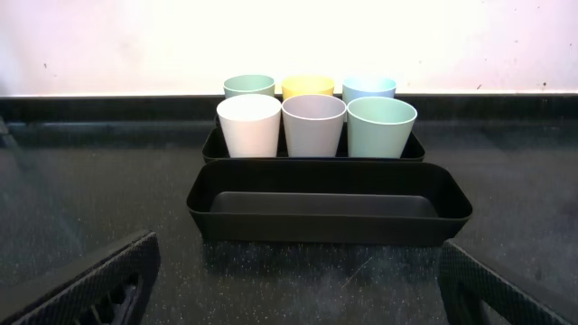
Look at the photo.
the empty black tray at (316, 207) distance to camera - 13.0 in
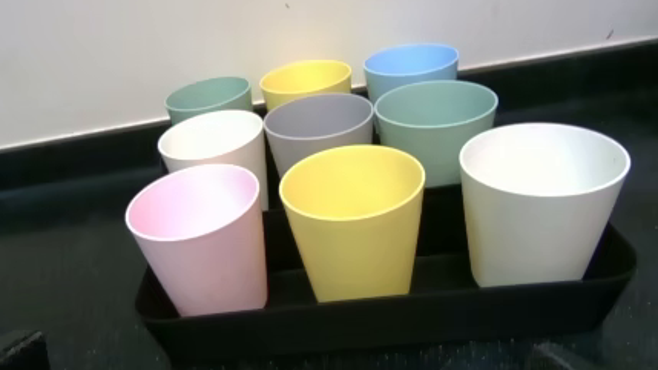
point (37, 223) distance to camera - 18.1 in
